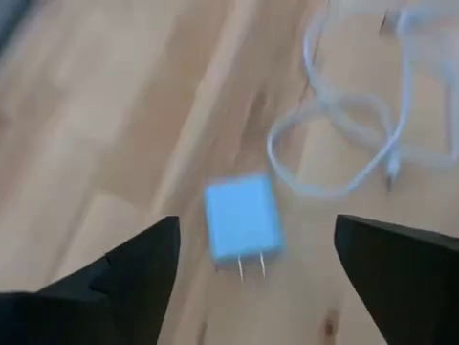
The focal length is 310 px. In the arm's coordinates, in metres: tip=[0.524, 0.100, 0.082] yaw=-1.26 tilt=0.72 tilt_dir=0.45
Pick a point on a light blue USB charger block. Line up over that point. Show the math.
Light blue USB charger block: at (246, 236)
Where the gripper would land: (262, 252)
Gap right in the image: about -0.010 m
Gap up in the image: about 0.009 m
Image right, in the arm's axes = (cos(yaw), sin(yaw)) = (cos(-1.26), sin(-1.26)) = (0.306, -0.952)
Image up, in the arm's axes = (-sin(yaw), cos(yaw)) = (0.952, 0.306)
Move = gap right * image right + gap up * image up = -0.010 * (0.306, -0.952) + 0.009 * (0.952, 0.306) = (0.006, 0.012) m
Target = tip + move = (0.524, 0.100) + (0.006, 0.012) = (0.530, 0.112) m
Length of the move = sqrt(0.006^2 + 0.012^2) = 0.013 m
Lined up before moving (within 0.02 m)? 0.013 < 0.02, so yes
